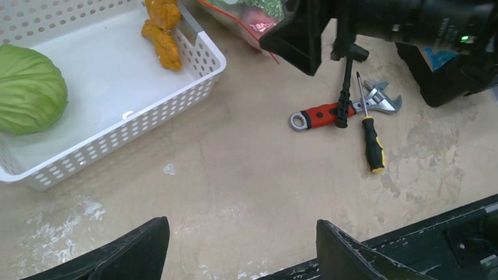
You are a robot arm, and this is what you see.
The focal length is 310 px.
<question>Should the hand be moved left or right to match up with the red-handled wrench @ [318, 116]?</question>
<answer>The red-handled wrench @ [318, 116]? right.</answer>
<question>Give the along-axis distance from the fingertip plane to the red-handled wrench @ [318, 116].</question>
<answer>0.347 meters from the fingertips.</answer>
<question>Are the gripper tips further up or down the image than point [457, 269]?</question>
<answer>In the image, the gripper tips appear further up.</answer>
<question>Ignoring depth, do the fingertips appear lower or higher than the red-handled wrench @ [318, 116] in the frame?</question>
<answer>The fingertips are lower in the frame.</answer>
